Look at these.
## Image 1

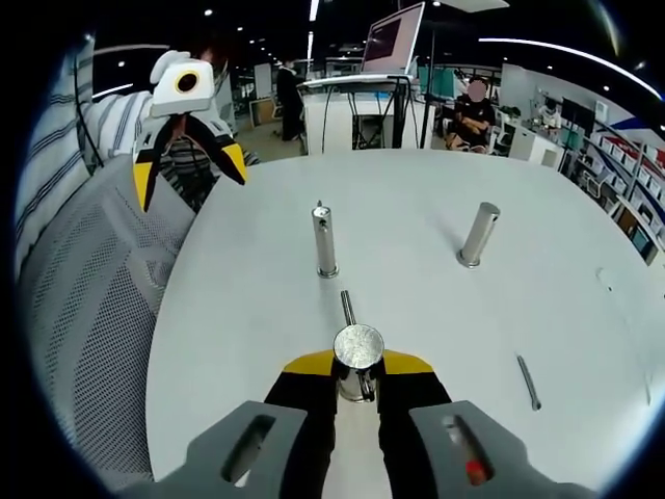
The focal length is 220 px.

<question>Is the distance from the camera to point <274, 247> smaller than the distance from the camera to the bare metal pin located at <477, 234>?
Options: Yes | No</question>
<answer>No</answer>
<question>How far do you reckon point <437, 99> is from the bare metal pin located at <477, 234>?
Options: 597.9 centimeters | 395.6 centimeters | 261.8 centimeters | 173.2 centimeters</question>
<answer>173.2 centimeters</answer>
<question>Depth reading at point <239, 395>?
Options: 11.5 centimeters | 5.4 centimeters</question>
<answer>11.5 centimeters</answer>
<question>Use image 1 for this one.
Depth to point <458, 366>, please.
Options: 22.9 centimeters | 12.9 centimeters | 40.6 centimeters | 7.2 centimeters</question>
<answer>12.9 centimeters</answer>
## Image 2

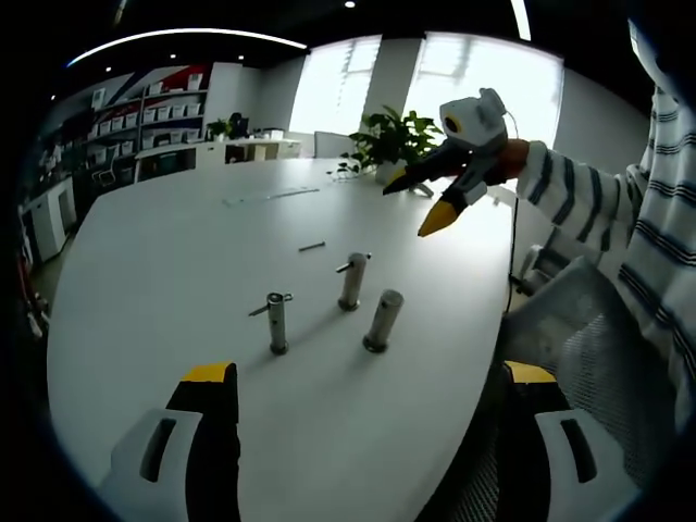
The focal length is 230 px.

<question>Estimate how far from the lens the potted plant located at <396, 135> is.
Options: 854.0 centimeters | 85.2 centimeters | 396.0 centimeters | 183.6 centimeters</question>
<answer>85.2 centimeters</answer>
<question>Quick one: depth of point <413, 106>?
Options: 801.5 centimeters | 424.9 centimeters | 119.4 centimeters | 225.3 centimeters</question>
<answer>225.3 centimeters</answer>
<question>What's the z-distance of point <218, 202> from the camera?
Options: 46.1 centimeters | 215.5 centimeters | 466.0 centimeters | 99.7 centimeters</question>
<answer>46.1 centimeters</answer>
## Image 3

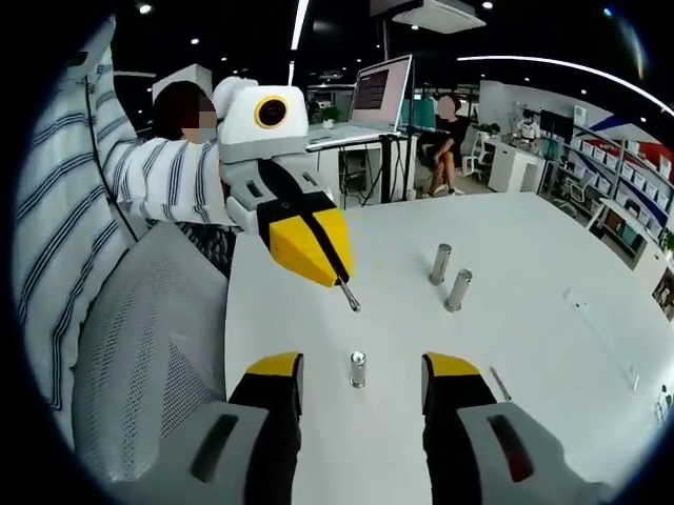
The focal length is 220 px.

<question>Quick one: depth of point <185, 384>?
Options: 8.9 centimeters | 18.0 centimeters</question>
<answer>18.0 centimeters</answer>
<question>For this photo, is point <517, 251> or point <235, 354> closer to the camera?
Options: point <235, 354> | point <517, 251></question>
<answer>point <235, 354></answer>
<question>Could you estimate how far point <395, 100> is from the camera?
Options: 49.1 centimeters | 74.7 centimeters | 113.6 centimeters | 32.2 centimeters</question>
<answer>49.1 centimeters</answer>
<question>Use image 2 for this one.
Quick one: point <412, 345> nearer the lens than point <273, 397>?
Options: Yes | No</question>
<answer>No</answer>
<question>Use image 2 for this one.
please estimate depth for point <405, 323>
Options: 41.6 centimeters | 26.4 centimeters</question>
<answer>26.4 centimeters</answer>
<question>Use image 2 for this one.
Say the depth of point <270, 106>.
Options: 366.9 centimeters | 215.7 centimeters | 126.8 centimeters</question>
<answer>366.9 centimeters</answer>
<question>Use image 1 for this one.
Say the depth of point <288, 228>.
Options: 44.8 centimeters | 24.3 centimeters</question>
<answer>24.3 centimeters</answer>
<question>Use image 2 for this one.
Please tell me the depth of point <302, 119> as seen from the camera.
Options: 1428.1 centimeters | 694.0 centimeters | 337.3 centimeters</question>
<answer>337.3 centimeters</answer>
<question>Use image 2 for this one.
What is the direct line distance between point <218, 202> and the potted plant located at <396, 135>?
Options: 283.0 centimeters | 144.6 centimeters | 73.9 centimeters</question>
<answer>73.9 centimeters</answer>
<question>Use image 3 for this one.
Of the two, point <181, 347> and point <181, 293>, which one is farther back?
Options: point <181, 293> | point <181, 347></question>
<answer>point <181, 293></answer>
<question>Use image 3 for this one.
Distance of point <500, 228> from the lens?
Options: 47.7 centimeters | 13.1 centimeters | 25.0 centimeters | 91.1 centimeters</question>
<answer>47.7 centimeters</answer>
